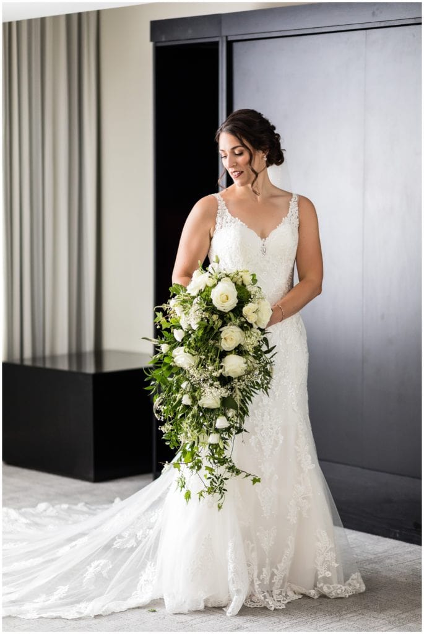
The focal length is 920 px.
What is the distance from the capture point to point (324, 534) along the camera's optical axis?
143 inches

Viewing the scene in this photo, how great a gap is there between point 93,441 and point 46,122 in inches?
90.2

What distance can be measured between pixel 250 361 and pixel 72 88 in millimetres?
3819

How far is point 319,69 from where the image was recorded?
467 centimetres

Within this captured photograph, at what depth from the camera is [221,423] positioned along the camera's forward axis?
3.22m

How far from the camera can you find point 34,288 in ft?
20.9

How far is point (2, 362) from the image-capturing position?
19.9 ft

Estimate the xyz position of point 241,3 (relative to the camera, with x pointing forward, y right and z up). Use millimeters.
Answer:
(5512, 178, 1879)

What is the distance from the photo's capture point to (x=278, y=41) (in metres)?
4.81

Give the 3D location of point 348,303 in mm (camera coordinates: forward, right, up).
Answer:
(4637, 690, 70)

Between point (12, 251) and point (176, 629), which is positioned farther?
point (12, 251)

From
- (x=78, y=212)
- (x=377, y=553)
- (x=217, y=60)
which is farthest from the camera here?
(x=78, y=212)

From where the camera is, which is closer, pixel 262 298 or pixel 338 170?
pixel 262 298

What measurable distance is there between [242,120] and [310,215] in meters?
0.50

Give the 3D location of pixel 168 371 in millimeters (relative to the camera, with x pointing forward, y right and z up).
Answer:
(3314, -158, -195)

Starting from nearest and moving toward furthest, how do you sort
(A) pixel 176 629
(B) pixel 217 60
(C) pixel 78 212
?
1. (A) pixel 176 629
2. (B) pixel 217 60
3. (C) pixel 78 212

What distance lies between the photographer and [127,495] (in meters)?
5.28

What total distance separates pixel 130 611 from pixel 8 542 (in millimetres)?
963

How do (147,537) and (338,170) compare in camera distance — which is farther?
(338,170)

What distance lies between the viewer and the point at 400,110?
4375 mm

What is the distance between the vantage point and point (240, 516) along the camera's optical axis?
356 cm

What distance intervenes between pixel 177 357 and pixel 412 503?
5.82 ft

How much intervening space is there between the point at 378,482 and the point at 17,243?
9.97ft
